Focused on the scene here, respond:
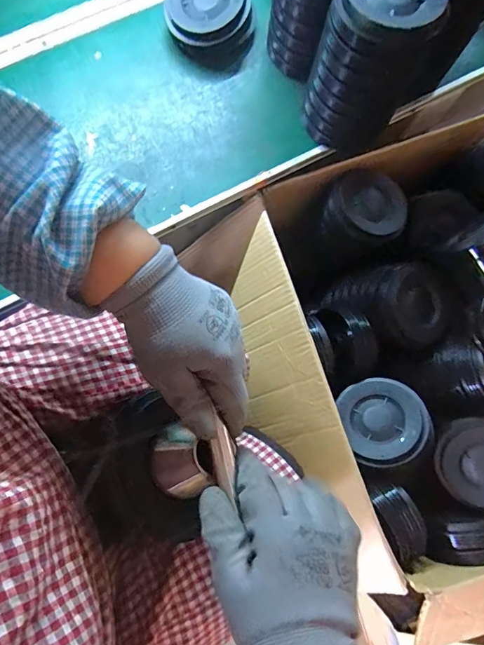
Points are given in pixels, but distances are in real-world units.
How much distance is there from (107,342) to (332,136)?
438 millimetres

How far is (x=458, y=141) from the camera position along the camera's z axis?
0.686 meters

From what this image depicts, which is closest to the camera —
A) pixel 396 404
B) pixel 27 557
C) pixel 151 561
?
pixel 27 557

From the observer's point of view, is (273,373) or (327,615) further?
(273,373)

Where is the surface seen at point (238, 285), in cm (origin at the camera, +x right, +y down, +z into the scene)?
(-0.9, -5.5, 62.2)

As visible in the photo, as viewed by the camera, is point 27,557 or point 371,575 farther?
point 371,575

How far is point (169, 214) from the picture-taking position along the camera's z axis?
54.7cm

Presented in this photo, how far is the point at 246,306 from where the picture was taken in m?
0.614

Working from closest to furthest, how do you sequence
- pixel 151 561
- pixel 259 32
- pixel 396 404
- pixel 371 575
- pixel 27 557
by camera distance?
pixel 27 557, pixel 151 561, pixel 371 575, pixel 396 404, pixel 259 32

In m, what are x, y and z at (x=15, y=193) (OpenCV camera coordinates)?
(-0.129, -0.073, 0.219)

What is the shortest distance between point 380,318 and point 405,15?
36.0cm

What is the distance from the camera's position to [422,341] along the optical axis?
613 millimetres

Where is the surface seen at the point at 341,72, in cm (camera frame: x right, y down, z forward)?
(12.2, -31.3, 53.8)

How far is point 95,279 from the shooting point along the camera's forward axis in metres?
0.240

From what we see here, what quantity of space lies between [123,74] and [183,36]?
4.02 inches

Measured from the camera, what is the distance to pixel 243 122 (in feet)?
1.979

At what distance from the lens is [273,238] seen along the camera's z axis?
0.588m

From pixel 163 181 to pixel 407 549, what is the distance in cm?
59.9

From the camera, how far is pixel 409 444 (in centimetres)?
53.0

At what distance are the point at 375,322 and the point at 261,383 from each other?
19.7 cm

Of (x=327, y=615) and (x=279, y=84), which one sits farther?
(x=279, y=84)

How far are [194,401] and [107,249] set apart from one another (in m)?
0.113

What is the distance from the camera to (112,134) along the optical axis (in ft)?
1.842
